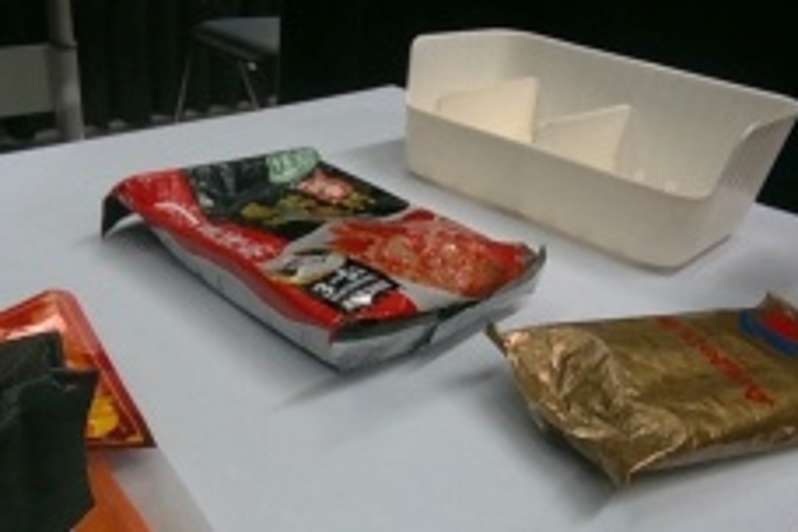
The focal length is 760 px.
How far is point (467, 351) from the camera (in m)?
0.355
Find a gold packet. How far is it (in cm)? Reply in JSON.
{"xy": [666, 390], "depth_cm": 30.2}
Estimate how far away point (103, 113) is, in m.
2.444
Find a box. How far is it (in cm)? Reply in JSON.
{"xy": [614, 145], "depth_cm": 55.6}
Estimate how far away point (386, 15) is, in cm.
134.5
